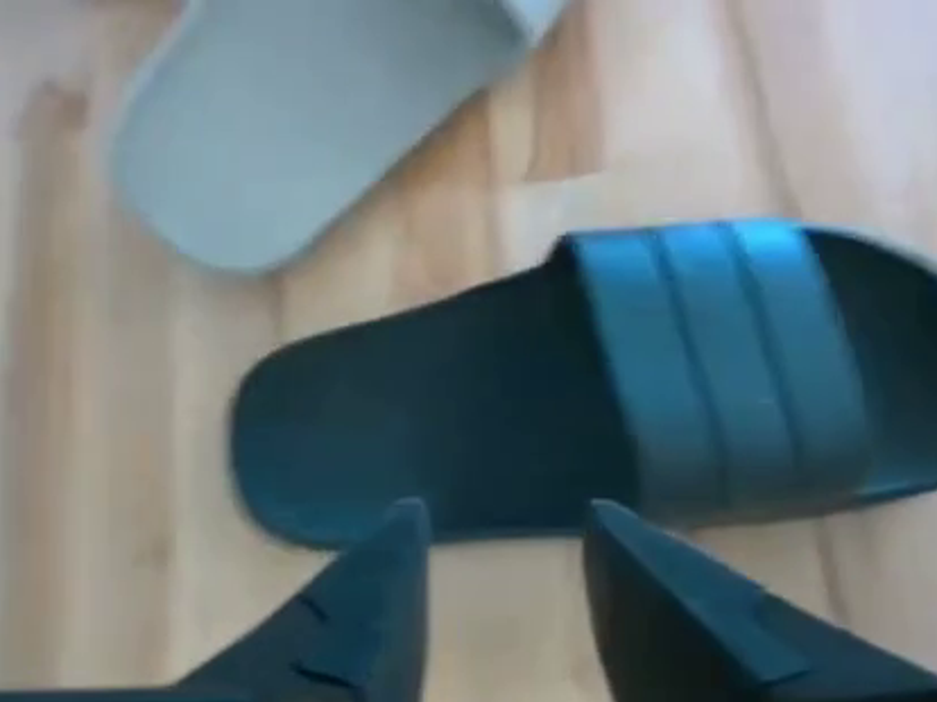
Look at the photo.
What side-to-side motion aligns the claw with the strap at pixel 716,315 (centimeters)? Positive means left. -6.1
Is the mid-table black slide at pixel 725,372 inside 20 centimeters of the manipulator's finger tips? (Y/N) Y
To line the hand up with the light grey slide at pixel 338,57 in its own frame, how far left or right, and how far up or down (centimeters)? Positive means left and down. 5.4, -8.2
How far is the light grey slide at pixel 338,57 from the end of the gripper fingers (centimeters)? 22.8
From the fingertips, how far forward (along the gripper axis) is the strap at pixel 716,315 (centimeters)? 10.3
